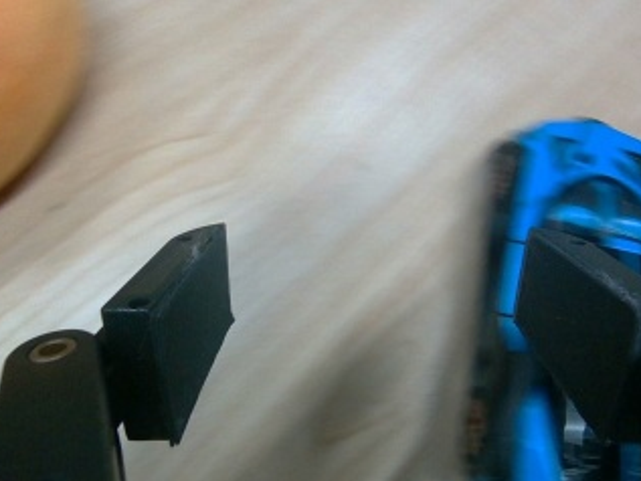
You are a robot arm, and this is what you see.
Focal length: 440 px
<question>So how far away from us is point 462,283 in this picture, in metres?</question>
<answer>0.160 m</answer>
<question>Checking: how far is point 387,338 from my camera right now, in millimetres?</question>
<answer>154 mm</answer>
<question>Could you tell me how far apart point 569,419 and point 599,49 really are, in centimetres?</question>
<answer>17.3 cm</answer>
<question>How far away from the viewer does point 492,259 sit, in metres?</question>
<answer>0.156 m</answer>
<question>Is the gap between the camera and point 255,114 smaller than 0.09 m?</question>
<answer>No</answer>
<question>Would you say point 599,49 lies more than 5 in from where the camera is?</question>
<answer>Yes</answer>
